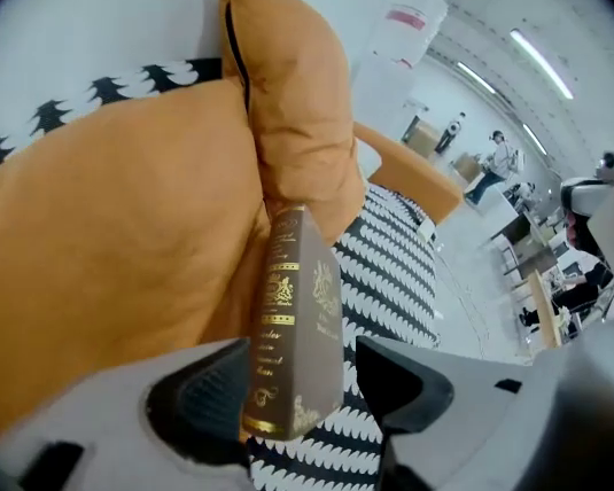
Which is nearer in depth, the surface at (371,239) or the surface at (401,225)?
the surface at (371,239)
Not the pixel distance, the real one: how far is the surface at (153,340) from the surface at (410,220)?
68.5 centimeters
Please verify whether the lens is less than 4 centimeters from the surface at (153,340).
no
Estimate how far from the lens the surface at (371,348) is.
7.2 centimeters
